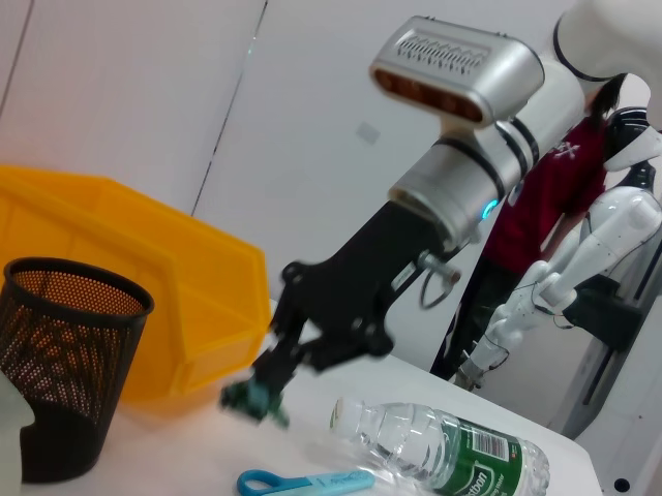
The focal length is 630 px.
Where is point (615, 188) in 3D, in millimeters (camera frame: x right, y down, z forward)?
(888, -190, 1938)

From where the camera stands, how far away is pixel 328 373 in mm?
687

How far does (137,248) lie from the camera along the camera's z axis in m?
0.43

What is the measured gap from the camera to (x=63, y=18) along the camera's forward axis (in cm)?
53.8

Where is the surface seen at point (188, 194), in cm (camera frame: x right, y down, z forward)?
(-19.3, -8.0, 89.9)

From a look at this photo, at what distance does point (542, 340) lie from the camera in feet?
7.73

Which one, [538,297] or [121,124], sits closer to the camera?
[121,124]

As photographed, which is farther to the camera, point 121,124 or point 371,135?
point 371,135

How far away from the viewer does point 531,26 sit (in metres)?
0.81

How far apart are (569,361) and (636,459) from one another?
18.58 inches

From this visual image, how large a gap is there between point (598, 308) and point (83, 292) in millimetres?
1821

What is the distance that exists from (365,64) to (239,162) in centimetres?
22.4

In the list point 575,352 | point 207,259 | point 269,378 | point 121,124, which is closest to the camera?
point 269,378

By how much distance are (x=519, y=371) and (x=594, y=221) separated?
0.71 metres

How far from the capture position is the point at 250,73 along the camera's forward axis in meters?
0.89

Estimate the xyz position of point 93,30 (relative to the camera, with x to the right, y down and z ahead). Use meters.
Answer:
(-0.210, -0.201, 0.579)

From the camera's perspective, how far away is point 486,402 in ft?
2.65

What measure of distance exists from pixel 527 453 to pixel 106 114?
0.51 metres

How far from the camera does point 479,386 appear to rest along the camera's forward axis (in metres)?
2.07

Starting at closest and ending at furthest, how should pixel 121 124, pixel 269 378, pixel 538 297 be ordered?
pixel 269 378
pixel 121 124
pixel 538 297

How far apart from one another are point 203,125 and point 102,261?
17.42 inches

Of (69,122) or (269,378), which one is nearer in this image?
(269,378)

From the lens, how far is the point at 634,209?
1.78 m
